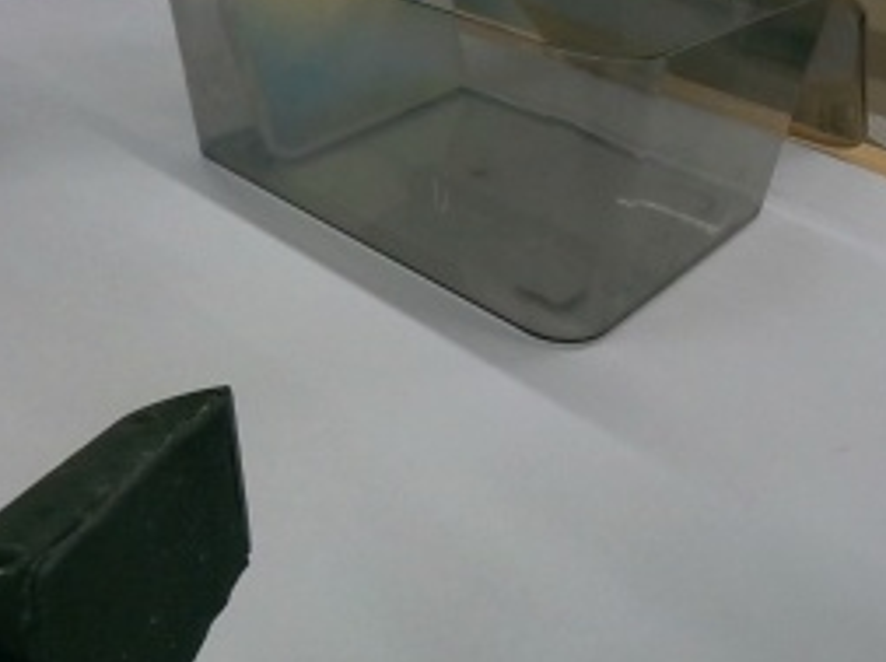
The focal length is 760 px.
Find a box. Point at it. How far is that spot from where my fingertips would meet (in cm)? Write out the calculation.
Where the fingertips would meet: at (587, 425), depth ≈ 11.2 cm
Box: at (506, 141), depth ≈ 23.2 cm
Forward = object depth - fingertip depth = 23.2 - 11.2 = 12.0 cm
Right of the fingertips ≈ -1.5 cm
Down from the fingertips ≈ -7.8 cm
Total distance = sqrt(forward^2 + right^2 + down^2) = sqrt(12.0^2 + (-1.5)^2 + (-7.8)^2) = 14.4 cm
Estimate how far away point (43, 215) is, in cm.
30.1
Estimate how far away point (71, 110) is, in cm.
37.7
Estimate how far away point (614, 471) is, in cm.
22.3
